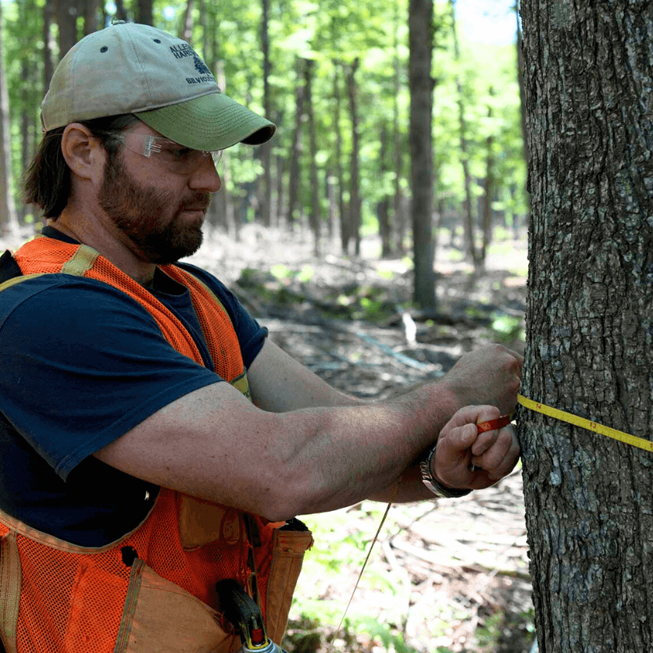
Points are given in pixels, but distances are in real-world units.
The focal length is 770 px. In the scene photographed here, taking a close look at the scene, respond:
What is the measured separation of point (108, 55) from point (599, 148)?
50.6 inches

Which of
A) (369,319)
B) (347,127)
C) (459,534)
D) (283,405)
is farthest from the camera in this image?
(347,127)

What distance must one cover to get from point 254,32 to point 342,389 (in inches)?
810

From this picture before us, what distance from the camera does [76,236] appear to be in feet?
7.09

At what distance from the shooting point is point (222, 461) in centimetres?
168

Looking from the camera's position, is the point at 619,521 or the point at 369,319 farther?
the point at 369,319

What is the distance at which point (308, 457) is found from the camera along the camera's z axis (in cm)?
176

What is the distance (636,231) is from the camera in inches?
60.0

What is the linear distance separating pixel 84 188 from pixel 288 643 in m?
2.65

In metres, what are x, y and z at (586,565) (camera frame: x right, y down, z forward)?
(0.56, 0.51, 1.67)

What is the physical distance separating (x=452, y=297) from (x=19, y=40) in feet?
52.5

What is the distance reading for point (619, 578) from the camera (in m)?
1.61

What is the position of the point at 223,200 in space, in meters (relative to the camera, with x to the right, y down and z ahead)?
(-3.54, -4.36, 26.56)

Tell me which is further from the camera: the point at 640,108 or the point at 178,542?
the point at 178,542

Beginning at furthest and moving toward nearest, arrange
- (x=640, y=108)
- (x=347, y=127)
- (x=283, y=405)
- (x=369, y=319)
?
(x=347, y=127) > (x=369, y=319) > (x=283, y=405) > (x=640, y=108)

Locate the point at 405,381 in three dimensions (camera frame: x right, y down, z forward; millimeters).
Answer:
(824, 569, 8021)

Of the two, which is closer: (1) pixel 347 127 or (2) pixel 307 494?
(2) pixel 307 494

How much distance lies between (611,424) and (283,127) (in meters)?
32.0

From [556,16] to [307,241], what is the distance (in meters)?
28.1

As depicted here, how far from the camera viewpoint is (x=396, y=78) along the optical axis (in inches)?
919

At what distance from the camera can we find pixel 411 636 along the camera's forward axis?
3.92m

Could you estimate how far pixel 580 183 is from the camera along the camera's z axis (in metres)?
1.61

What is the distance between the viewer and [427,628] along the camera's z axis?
3.96 meters
